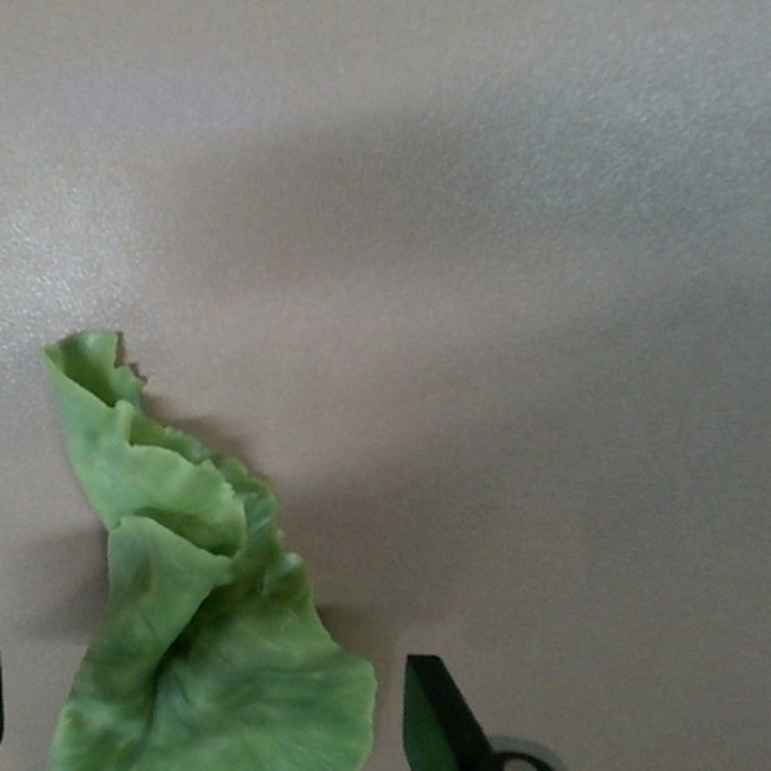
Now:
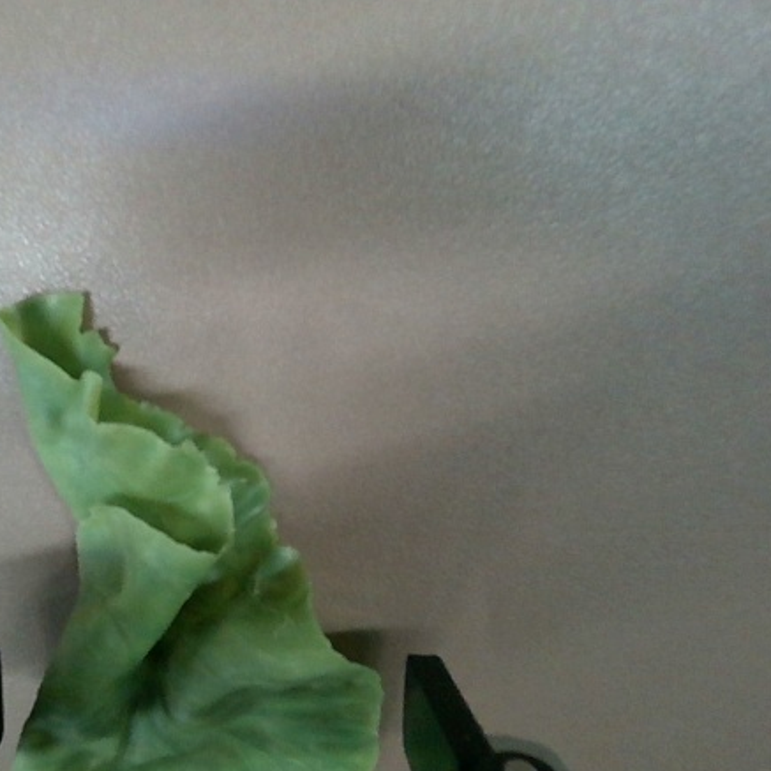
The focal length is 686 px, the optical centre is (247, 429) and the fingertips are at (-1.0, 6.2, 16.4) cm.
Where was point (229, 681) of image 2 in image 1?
[241, 669]
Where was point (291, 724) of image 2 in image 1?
[296, 712]
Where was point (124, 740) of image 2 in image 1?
[148, 722]
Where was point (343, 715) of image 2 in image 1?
[341, 704]
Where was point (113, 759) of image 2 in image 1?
[139, 740]
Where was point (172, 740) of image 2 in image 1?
[190, 723]
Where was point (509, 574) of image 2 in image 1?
[493, 574]
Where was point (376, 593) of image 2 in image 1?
[371, 594]
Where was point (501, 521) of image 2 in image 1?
[489, 523]
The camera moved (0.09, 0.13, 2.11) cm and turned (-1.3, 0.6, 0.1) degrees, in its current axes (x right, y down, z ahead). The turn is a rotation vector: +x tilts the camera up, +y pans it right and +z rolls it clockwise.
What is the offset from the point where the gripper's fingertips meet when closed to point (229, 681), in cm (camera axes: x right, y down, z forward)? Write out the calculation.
Match in image 1: (241, 669)
Lens distortion: small
With the camera's turn undone = (241, 669) rotated by (1.3, -0.6, -0.1) degrees = (234, 652)
Parallax in y = 652 - 681 = -29 px
Pixels from centre = 652 - 429 = 223 px
Depth = (focal length * move down - pixels from centre * move ahead) / parallax = (686 * 0.13 - 223 * 2.11) / (-29) = (89.18 - 470.53) / (-29) = -381.35 / (-29) = 13.2 cm
Right of the camera = (x - centre x) * depth / focal length = (229 - 247) * 13.2 / 686 = -0.3 cm
Down from the camera = (y - centre y) * depth / focal length = (681 - 429) * 13.2 / 686 = 4.8 cm
From the fingertips = (right, down, depth) - fingertips = (-0.3, 4.8, 13.2) - (-1.0, 6.2, 16.4) = (0.7, -1.4, -3.2) cm
Between the fingers? maybe
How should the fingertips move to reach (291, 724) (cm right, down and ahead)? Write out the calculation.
Match in image 1: (296, 712)
Lens distortion: small
With the camera's turn undone = (296, 712) rotated by (1.3, -0.6, -0.1) degrees = (289, 694)
Parallax in y = 694 - 724 = -30 px
Pixels from centre = 694 - 429 = 265 px
Depth = (focal length * move down - pixels from centre * move ahead) / parallax = (686 * 0.13 - 265 * 2.11) / (-30) = (89.18 - 559.15) / (-30) = -469.97 / (-30) = 15.7 cm
Right of the camera = (x - centre x) * depth / focal length = (291 - 247) * 15.7 / 686 = 1.0 cm
Down from the camera = (y - centre y) * depth / focal length = (724 - 429) * 15.7 / 686 = 6.8 cm
From the fingertips = (right, down, depth) - fingertips = (1.0, 6.8, 15.7) - (-1.0, 6.2, 16.4) = (2.0, 0.6, -0.7) cm
Between the fingers? maybe
